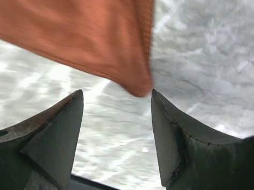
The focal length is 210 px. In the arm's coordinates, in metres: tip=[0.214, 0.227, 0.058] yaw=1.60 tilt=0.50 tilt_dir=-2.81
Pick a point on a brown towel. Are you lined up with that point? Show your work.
Brown towel: at (65, 6)
Going straight down, the gripper lands at: (125, 75)
Error right in the image ≈ -0.044 m
Error up in the image ≈ 0.058 m
Image right, in the arm's axes = (cos(yaw), sin(yaw)) = (cos(1.60), sin(1.60)) = (-0.029, 1.000)
Image up, in the arm's axes = (-sin(yaw), cos(yaw)) = (-1.000, -0.029)
Move = error right · image right + error up · image up = -0.044 · (-0.029, 1.000) + 0.058 · (-1.000, -0.029) = (-0.057, -0.046) m
New position = tip + move = (0.214, 0.227) + (-0.057, -0.046) = (0.157, 0.181) m
Length of the move = √((-0.057)² + (-0.046)²) = 0.073 m
Lined up (within 0.02 m)? 0.073 ≥ 0.02, so no
